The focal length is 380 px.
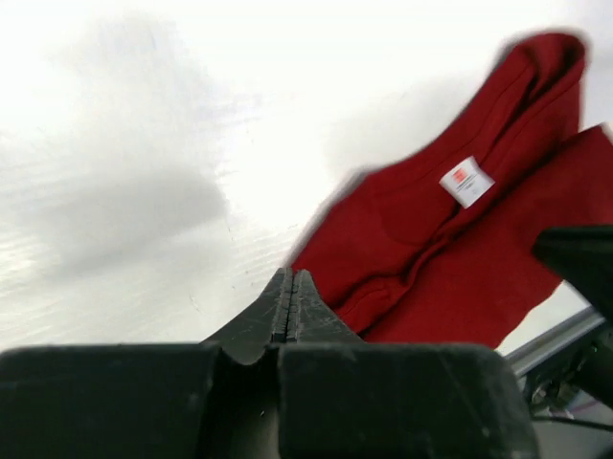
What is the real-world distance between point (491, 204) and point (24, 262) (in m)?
0.259

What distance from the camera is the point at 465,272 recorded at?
241mm

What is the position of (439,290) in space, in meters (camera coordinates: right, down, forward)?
(0.084, 0.036, 0.241)

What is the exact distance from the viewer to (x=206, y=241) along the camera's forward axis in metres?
0.178

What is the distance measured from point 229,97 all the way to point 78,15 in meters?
0.057

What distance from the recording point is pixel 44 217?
0.142 metres

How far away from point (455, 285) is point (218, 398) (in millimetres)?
223

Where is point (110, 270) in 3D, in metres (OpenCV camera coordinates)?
(-0.086, 0.015, 0.162)

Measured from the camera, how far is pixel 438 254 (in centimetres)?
24.6

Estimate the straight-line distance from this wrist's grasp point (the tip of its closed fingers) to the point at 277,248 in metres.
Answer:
0.051

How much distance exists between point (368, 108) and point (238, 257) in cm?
10.1

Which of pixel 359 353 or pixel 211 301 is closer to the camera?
pixel 359 353

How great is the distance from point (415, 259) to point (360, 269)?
4.2 centimetres

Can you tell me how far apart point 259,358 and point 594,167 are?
0.276 metres

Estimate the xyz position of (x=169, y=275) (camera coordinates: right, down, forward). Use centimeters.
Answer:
(-6.6, 1.9, 17.5)

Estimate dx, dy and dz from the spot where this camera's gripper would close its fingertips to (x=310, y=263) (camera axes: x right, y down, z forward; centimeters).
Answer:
(0.7, 0.0, 5.8)

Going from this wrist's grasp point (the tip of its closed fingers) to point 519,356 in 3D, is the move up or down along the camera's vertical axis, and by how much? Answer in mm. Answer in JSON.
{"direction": "down", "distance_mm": 111}

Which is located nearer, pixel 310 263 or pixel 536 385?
pixel 310 263

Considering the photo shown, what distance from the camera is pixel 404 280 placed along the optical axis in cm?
24.3

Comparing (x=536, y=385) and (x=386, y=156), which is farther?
(x=536, y=385)

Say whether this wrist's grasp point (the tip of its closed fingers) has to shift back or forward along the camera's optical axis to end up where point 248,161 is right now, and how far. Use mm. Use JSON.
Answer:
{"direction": "forward", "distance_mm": 23}

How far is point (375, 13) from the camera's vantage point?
0.174 metres

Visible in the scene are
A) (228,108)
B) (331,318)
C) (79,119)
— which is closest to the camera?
(331,318)

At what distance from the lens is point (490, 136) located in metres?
0.235

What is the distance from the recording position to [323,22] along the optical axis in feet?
0.539

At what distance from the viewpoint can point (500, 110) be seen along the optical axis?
23.1cm

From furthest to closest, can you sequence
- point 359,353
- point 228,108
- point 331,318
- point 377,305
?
point 377,305 → point 228,108 → point 331,318 → point 359,353
